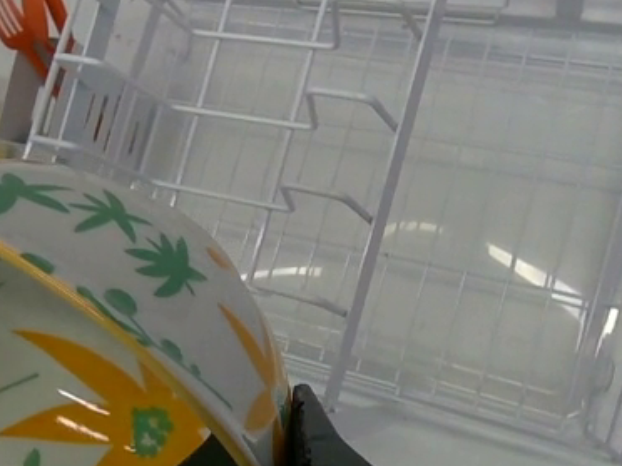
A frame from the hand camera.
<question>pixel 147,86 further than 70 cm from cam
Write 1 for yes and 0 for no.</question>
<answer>0</answer>
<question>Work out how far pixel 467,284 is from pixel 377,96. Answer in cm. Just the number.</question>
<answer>16.2</answer>
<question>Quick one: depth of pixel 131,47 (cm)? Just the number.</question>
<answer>60.0</answer>
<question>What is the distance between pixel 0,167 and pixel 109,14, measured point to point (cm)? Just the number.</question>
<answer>41.6</answer>
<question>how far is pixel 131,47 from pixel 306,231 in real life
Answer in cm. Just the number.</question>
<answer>24.3</answer>
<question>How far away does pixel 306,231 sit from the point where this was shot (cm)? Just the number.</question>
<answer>51.4</answer>
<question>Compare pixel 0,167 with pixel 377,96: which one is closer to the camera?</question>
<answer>pixel 0,167</answer>
